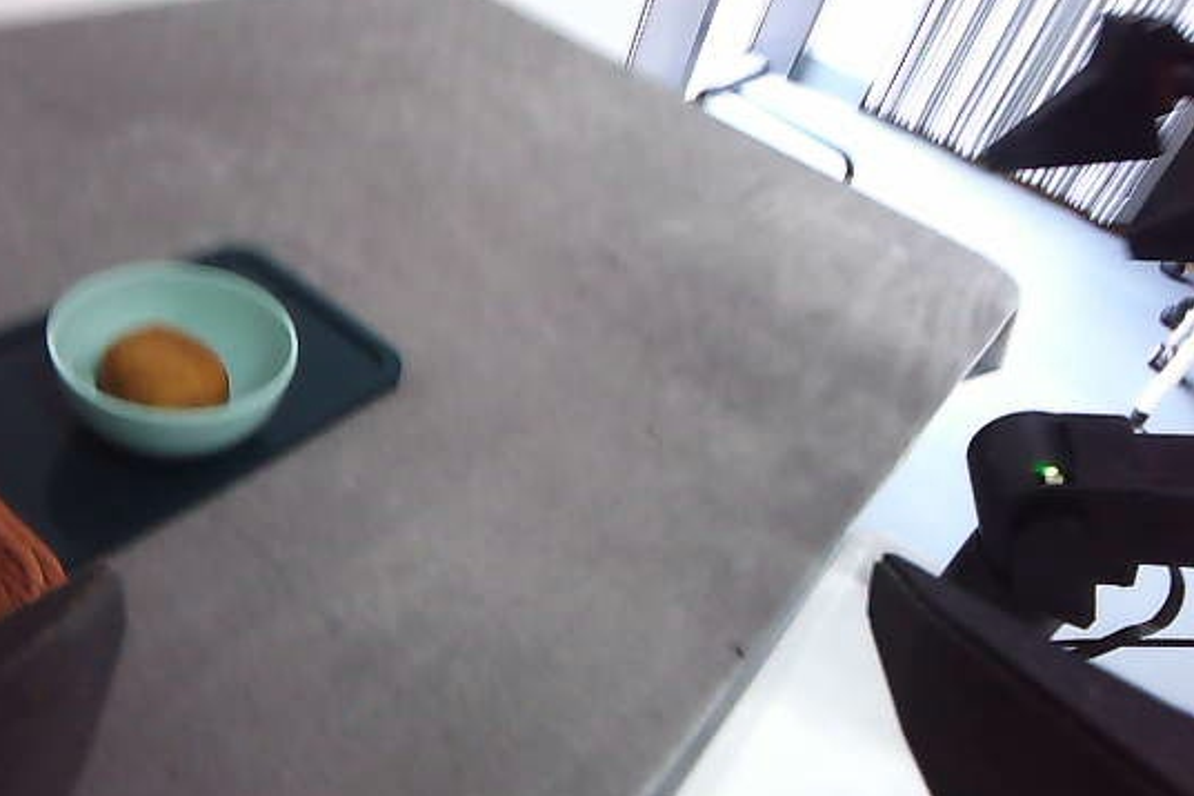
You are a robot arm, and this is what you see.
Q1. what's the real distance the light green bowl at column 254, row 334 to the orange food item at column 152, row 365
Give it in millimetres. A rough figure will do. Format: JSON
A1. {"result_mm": 67}

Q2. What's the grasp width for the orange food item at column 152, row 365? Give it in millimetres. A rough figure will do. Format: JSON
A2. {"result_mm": 59}

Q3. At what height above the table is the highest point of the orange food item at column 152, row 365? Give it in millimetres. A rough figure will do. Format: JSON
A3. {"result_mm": 51}

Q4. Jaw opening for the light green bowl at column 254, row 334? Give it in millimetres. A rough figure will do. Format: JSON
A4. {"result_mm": 118}

